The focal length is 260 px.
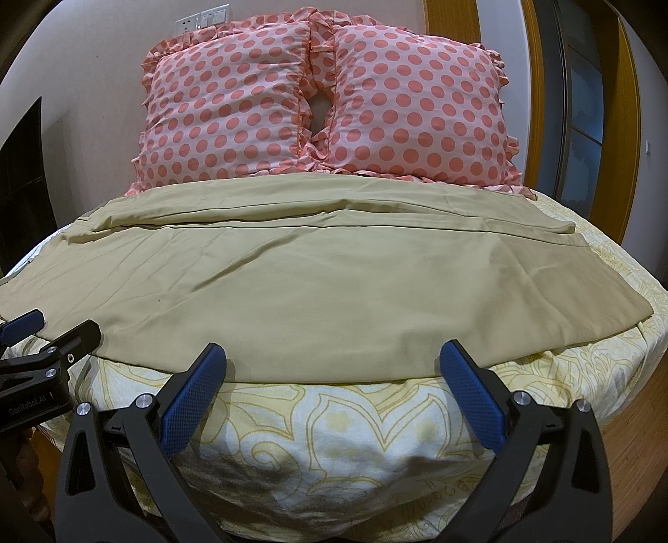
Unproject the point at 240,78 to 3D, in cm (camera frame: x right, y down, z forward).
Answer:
(-19.1, -39.7, 38.9)

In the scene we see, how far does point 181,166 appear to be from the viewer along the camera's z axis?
16.98 inches

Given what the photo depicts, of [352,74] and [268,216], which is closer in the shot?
[268,216]

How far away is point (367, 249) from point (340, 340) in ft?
0.284

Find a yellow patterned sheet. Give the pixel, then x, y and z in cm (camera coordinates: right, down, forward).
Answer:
[334, 430], at (0.0, 5.6, 7.8)

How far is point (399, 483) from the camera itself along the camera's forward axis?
7.2cm

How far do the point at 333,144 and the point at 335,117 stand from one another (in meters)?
0.065

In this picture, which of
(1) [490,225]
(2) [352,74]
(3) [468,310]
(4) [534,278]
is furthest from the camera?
(2) [352,74]

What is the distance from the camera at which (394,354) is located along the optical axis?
0.105 metres

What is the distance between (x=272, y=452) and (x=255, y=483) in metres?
0.019

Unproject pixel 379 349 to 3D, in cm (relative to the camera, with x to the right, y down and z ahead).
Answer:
(2.0, 3.4, 10.7)

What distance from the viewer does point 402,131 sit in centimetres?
37.9

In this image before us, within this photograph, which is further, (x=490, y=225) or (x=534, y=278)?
(x=490, y=225)

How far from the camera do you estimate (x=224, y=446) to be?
0.236 ft

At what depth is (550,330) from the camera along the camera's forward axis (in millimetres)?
110

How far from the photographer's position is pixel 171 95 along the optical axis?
389 millimetres

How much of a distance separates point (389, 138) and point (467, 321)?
0.373 meters

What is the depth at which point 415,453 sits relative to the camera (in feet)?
0.238
